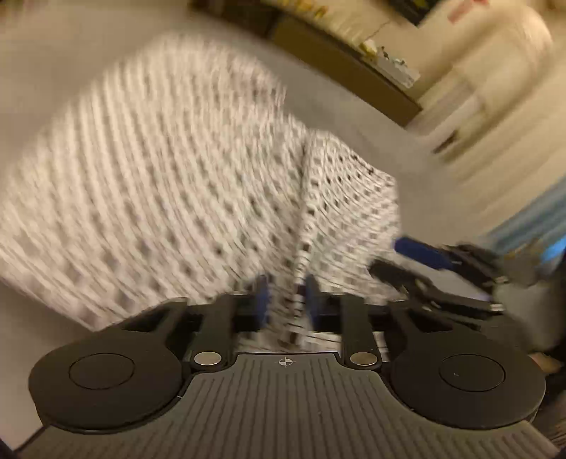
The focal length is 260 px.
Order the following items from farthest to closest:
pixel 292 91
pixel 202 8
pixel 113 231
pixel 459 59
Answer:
1. pixel 459 59
2. pixel 202 8
3. pixel 292 91
4. pixel 113 231

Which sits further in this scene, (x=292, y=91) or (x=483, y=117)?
(x=483, y=117)

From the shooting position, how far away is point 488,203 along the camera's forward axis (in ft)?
4.853

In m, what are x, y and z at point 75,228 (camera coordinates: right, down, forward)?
(-0.123, 0.003, 0.115)

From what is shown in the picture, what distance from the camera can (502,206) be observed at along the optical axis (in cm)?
138.4

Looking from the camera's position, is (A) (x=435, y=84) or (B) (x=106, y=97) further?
(A) (x=435, y=84)

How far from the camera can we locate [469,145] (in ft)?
5.352

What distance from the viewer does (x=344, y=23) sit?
1.302 meters

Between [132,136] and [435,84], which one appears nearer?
[132,136]

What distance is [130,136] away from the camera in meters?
0.163

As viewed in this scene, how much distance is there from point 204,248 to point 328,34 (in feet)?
5.010

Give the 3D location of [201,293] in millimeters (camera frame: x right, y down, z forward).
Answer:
(-52, 41, 145)

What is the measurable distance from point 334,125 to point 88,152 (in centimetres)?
32.2

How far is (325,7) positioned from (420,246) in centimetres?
174.9

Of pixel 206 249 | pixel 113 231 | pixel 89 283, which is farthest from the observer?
pixel 206 249

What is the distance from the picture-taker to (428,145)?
1.802 m

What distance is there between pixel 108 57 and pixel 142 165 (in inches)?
6.39

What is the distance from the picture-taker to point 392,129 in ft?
1.765

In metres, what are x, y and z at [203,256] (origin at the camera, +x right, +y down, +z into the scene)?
(-0.054, 0.021, 0.158)

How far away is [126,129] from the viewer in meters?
0.164

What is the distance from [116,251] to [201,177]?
0.083 m

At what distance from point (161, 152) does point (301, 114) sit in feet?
0.686

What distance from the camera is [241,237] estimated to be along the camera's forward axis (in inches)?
7.08
